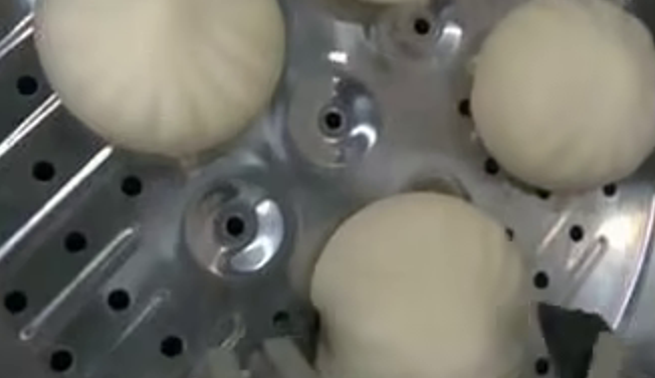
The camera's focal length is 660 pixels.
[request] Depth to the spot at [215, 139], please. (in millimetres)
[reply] 215 mm
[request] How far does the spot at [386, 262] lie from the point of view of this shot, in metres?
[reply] 0.234 m
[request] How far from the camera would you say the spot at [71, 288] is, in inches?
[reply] 8.8 in
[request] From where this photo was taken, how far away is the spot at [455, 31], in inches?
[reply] 9.9 in
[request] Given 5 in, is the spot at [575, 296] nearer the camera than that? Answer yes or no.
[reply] no
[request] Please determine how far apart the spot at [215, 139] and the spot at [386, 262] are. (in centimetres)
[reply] 7.2 cm
